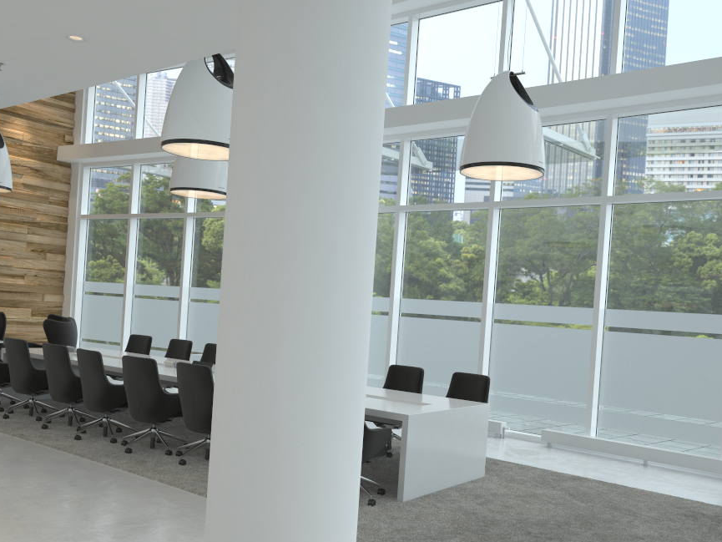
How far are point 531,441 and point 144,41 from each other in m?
7.23

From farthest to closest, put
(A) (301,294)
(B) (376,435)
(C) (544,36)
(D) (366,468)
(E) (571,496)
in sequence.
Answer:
(C) (544,36), (D) (366,468), (E) (571,496), (B) (376,435), (A) (301,294)

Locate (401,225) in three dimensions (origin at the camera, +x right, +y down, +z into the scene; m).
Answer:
(0.62, -0.68, 11.37)

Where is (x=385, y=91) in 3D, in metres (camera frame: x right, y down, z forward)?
(0.10, -0.76, 3.19)

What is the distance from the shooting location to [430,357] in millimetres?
10948

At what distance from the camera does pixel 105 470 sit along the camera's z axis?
6.48 metres

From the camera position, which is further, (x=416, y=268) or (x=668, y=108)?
(x=416, y=268)

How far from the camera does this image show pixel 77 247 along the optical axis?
15703mm

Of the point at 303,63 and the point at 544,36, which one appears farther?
the point at 544,36

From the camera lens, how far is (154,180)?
48.7ft

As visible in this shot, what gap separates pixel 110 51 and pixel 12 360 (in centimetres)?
538

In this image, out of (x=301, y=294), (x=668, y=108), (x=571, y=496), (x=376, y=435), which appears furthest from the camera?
(x=668, y=108)

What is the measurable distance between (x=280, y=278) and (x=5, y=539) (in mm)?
3013

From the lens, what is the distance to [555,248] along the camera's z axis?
988 cm

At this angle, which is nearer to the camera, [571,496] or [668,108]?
[571,496]

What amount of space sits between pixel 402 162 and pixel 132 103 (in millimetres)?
6913

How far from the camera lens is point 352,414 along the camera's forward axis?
300cm

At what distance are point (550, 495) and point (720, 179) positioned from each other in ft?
14.4

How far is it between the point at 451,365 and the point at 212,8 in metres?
7.60

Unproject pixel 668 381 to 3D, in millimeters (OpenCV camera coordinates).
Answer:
(3664, 1313, 8794)

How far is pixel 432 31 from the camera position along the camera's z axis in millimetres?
11422

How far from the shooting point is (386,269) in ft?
38.0

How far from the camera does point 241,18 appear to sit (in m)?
3.11
